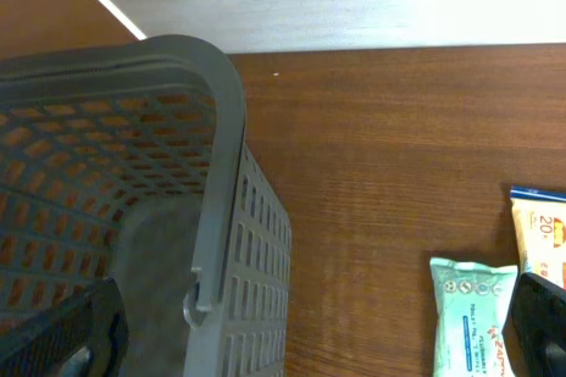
Question: In image terms, is the green packet left of the end effector? Write 1 for yes and 0 for no.
Answer: 0

Question: Please tell me the depth of the green packet as seen from the camera. [centimeters] Just the number.
Answer: 39.7

Question: From the wrist camera view, how far is the grey basket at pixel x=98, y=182 from the fingertips? [centimeters] Just the number.
Answer: 44.1

